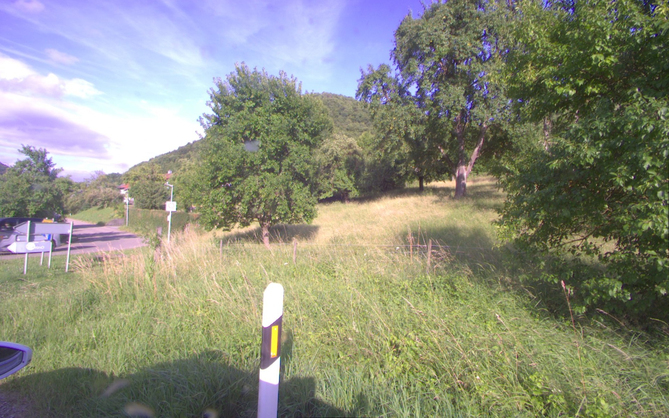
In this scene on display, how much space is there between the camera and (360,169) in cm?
3609

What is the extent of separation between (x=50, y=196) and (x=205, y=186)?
16.2 metres

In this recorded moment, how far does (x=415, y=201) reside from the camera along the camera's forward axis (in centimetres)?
2856

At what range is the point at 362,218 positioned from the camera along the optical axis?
25305mm

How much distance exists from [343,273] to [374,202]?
27.8m

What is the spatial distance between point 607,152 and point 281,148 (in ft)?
37.5

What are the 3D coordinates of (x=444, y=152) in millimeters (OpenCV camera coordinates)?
(8479, -4646, 26401)

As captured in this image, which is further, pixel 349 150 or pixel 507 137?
pixel 349 150

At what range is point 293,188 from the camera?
1408 centimetres

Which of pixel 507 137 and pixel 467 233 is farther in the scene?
pixel 507 137

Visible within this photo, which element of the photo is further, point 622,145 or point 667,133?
point 622,145

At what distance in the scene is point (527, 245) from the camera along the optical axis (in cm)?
521

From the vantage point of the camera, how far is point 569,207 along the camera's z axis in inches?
169

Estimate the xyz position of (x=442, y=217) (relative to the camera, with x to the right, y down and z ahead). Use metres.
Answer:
(5.74, 0.11, 18.22)

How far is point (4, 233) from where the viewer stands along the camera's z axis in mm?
17083

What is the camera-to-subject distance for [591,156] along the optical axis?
3264 mm

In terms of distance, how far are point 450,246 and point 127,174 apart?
2627 inches

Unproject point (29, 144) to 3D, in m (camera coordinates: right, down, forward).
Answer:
(-20.50, -4.62, 22.97)

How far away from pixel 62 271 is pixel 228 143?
701 cm

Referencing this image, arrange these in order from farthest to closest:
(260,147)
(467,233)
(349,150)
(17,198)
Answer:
(349,150) → (17,198) → (260,147) → (467,233)

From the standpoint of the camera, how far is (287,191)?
1469 cm

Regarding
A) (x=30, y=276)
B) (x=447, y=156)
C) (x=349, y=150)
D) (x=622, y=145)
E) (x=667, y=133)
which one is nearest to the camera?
(x=667, y=133)

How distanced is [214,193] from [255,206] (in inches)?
92.8
